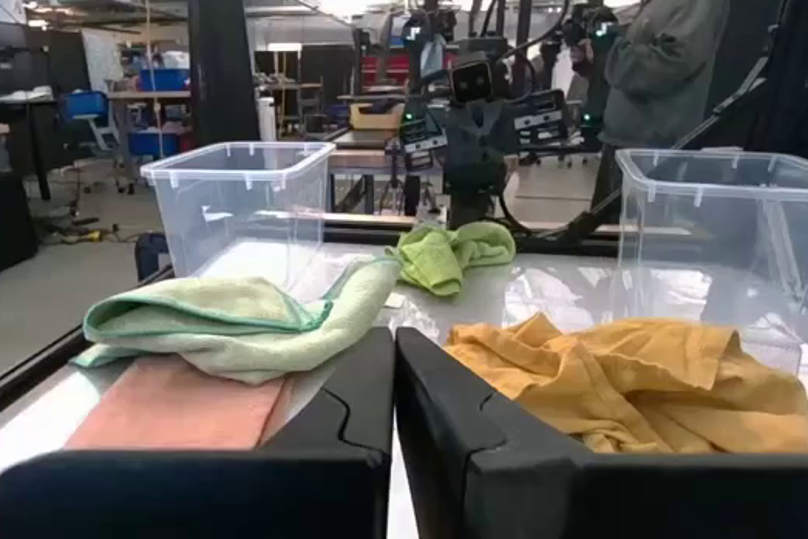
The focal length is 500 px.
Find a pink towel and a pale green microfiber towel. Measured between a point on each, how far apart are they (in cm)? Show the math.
Pink towel: pixel (170, 408), depth ~ 37.1 cm
Pale green microfiber towel: pixel (249, 335), depth ~ 43.4 cm
Offset in the image plane ~ 6.5 cm
Depth offset = 43.4 - 37.1 = 6.3 cm
Distance = sqrt(offset in the image plane**2 + depth offset**2) = sqrt(6.5**2 + 6.3**2) = 9.1 cm
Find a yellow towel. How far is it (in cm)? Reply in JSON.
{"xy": [648, 385], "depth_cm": 34.2}
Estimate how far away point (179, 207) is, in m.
0.571
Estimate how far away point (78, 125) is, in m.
5.132
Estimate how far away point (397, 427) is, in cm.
9.5
